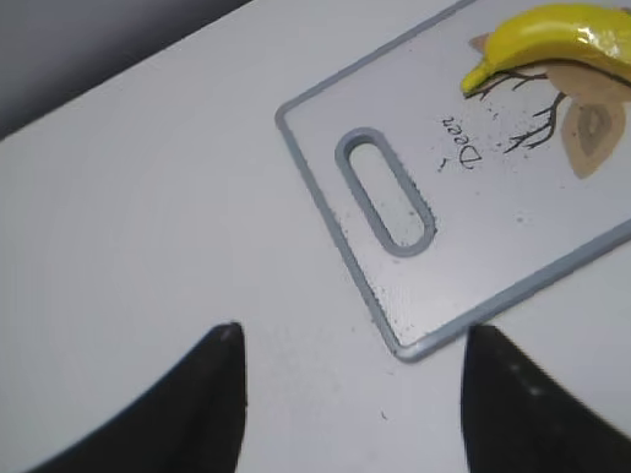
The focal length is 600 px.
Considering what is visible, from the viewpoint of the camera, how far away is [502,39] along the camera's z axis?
0.406 meters

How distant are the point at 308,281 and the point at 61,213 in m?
0.235

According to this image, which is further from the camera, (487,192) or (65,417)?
(65,417)

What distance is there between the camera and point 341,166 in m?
0.436

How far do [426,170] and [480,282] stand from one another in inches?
3.50

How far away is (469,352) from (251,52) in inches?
17.95

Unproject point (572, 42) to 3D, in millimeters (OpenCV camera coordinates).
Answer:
(170, -128, 387)

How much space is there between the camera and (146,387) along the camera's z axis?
1.404 ft

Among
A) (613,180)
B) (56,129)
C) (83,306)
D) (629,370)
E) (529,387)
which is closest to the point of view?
(529,387)

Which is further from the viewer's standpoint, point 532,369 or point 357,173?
point 357,173

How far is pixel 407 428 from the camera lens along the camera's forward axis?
1.181 feet

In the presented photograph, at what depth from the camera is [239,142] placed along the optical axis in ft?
1.590

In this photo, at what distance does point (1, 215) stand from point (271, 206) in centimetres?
25.3

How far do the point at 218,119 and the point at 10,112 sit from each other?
0.236 m

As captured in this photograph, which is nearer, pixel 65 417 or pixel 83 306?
pixel 65 417

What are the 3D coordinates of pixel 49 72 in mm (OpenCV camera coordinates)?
(-250, -155, 577)

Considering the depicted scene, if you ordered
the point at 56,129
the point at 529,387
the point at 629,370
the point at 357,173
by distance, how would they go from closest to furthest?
the point at 529,387
the point at 629,370
the point at 357,173
the point at 56,129

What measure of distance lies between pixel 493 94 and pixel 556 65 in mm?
48

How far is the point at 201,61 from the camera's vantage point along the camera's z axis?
0.534 metres

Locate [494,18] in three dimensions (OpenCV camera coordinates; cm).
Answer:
(13.6, -16.5, 44.6)

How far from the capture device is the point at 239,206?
0.460 metres

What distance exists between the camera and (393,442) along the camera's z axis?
0.360m

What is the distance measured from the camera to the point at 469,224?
389mm
